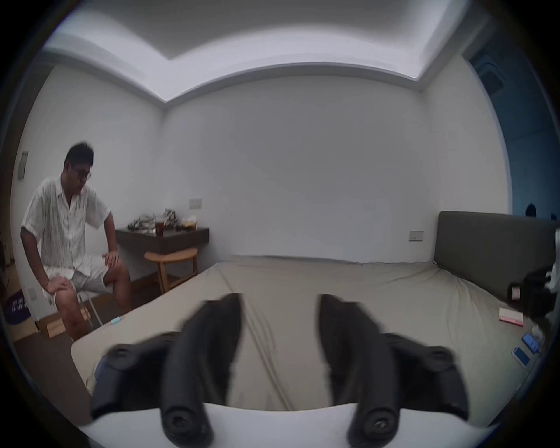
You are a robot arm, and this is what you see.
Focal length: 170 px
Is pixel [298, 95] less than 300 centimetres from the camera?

yes

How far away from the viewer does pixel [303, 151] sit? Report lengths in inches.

53.3 inches

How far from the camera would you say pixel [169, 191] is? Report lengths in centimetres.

168.0 centimetres

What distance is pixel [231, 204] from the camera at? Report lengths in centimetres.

152.8 centimetres

